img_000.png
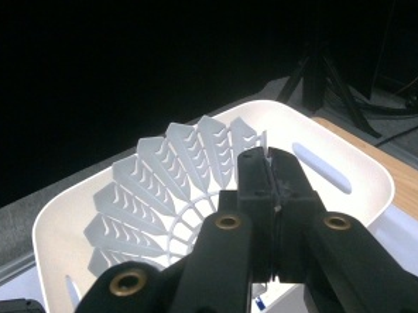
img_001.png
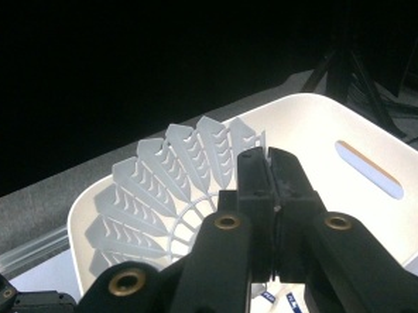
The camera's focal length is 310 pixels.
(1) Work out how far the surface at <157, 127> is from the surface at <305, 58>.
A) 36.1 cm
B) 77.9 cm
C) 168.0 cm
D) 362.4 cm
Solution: B
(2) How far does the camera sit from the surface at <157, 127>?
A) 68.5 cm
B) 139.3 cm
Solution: B
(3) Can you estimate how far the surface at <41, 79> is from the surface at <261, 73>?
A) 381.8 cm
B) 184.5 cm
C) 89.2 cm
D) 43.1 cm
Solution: C
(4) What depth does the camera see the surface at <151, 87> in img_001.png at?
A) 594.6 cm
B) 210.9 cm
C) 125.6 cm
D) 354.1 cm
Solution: C
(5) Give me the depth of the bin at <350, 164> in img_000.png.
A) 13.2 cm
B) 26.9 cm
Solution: B
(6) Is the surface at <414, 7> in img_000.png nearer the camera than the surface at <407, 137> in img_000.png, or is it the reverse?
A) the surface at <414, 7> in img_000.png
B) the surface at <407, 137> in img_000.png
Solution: A
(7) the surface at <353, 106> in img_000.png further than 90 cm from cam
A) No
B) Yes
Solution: B
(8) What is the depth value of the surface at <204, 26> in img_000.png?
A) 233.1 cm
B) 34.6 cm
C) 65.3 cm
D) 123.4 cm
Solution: D
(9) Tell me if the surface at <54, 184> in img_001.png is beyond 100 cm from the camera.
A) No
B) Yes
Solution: B
